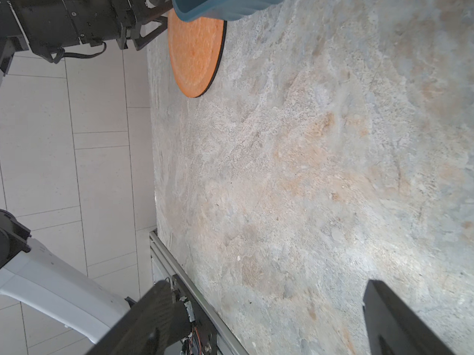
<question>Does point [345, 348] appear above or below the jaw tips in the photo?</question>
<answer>Point [345, 348] appears below the jaw tips in the photo.</answer>
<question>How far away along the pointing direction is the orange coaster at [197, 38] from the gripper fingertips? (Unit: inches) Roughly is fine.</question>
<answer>Approx. 14 inches.</answer>
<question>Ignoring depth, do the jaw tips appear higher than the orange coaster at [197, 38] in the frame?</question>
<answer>No.</answer>
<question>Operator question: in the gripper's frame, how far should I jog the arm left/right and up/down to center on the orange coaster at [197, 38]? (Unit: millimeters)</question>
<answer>It's 116 millimeters to the left and 53 millimeters up.</answer>
